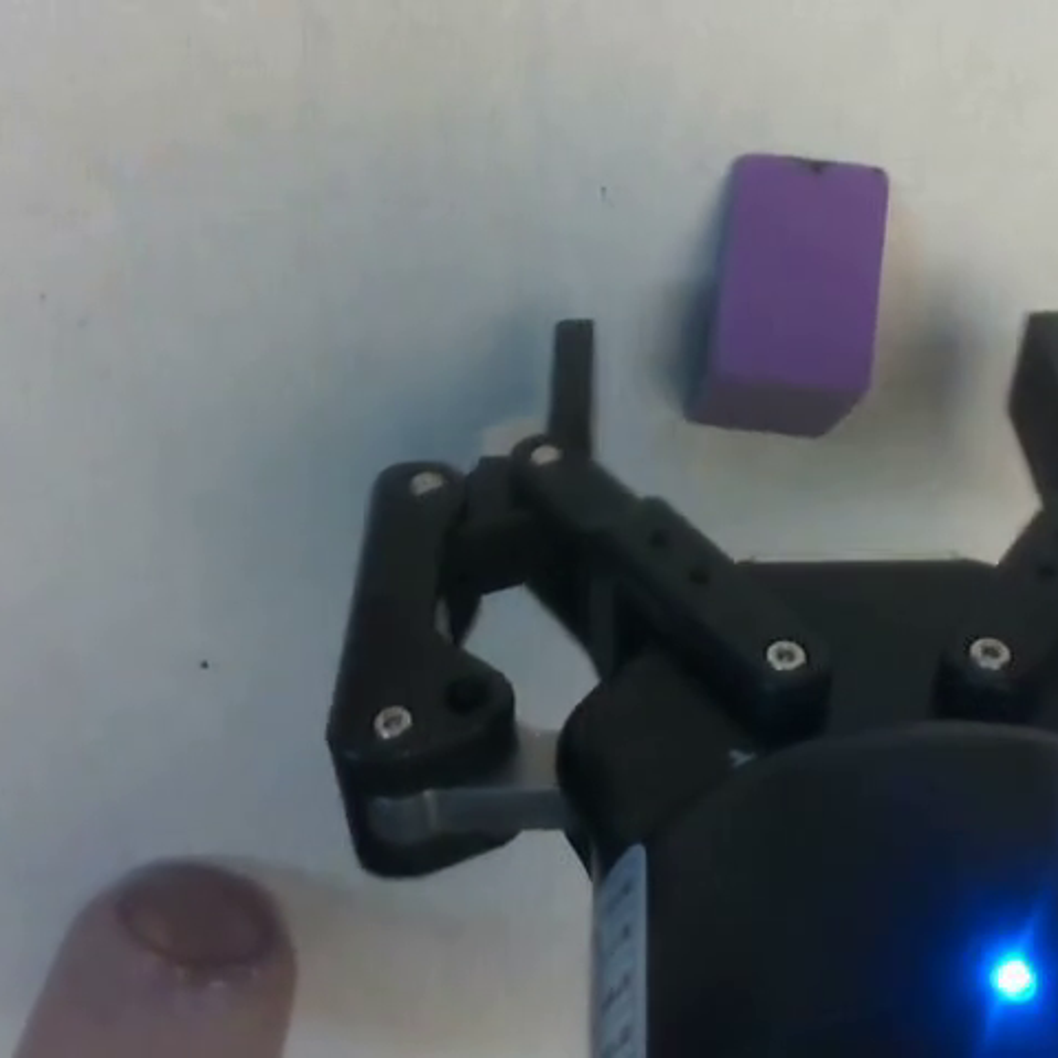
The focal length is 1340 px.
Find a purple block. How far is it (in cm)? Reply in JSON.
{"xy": [803, 243], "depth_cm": 24.3}
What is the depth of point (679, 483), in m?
0.293
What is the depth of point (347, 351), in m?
0.273
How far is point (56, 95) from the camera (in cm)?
24.3
